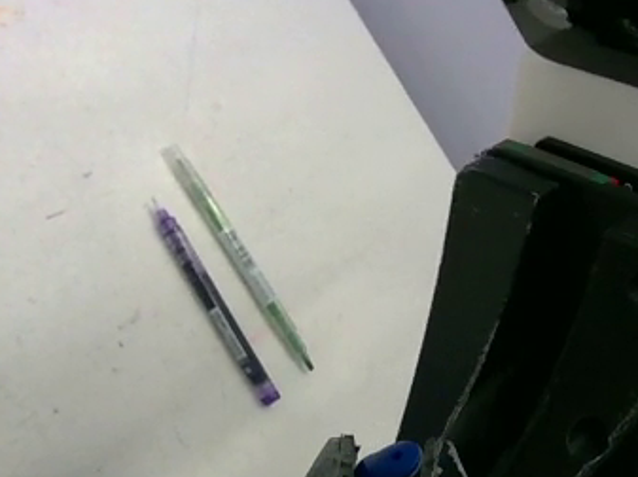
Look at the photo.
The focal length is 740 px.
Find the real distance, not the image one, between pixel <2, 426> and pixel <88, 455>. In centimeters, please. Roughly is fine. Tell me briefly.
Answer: The estimated distance from pixel <88, 455> to pixel <2, 426> is 4 cm.
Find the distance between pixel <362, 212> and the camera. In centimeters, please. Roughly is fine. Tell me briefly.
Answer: The z-distance from the camera to pixel <362, 212> is 54 cm.
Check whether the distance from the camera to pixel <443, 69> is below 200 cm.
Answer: Yep.
